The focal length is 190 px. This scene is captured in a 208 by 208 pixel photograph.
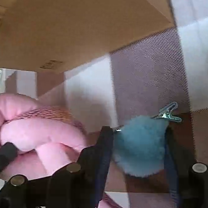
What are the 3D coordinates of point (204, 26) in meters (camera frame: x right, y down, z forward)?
(0.111, -0.087, 0.178)

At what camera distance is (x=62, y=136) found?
0.169 meters

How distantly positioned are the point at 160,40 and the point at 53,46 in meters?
0.133

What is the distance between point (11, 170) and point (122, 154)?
14.0 centimetres

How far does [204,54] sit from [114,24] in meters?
0.105

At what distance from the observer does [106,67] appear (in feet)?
0.895

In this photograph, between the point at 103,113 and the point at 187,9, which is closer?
the point at 187,9

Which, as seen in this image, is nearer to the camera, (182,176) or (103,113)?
(182,176)

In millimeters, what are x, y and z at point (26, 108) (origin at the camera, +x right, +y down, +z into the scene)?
(-85, 7, 195)

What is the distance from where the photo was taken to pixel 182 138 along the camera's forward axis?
20.5cm

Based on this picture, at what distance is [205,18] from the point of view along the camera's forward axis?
0.577 feet

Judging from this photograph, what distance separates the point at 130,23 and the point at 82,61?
0.122 metres

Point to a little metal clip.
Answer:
[167,112]

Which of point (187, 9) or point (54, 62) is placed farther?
point (54, 62)

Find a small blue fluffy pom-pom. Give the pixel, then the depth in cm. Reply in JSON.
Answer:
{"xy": [141, 150], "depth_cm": 11.6}

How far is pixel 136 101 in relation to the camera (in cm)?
24.2

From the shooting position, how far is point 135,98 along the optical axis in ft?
0.797

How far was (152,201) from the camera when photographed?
9.29 inches

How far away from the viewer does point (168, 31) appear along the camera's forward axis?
207mm
